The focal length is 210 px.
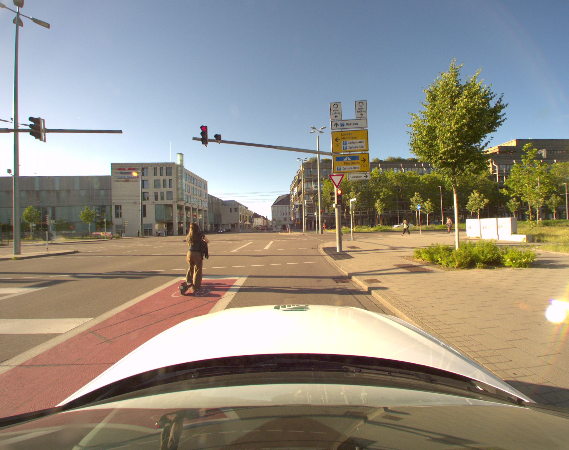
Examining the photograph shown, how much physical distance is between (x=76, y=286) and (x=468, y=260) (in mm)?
11278

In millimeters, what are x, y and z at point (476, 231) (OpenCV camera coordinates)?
(13781, 593, 15576)

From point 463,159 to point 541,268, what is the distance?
12.3ft

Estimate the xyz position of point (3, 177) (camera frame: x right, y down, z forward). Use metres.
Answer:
(-77.85, -12.38, 58.17)

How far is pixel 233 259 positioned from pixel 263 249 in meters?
3.76

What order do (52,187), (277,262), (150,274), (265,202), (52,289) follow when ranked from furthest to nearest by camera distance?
1. (52,187)
2. (265,202)
3. (277,262)
4. (150,274)
5. (52,289)

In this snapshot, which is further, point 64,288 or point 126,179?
point 126,179

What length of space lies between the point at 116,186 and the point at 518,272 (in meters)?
78.3

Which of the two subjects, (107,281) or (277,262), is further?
(277,262)

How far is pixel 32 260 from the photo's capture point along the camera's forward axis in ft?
33.6

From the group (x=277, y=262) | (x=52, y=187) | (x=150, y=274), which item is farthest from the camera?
(x=52, y=187)

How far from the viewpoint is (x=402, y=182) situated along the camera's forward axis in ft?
203

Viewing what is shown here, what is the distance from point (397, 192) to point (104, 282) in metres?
66.0

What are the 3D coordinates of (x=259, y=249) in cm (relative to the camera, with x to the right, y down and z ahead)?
(-181, 159, 1342)

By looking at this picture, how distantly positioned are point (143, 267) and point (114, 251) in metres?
8.31

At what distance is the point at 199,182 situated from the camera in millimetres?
79773

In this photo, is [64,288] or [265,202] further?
[265,202]

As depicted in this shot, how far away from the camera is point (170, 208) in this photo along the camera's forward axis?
65180 mm

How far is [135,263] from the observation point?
29.2 feet

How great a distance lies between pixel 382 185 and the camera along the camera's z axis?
194 ft

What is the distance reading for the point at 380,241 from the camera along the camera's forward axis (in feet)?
52.5

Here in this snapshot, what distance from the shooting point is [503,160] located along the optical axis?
230 feet

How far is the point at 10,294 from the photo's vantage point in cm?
486
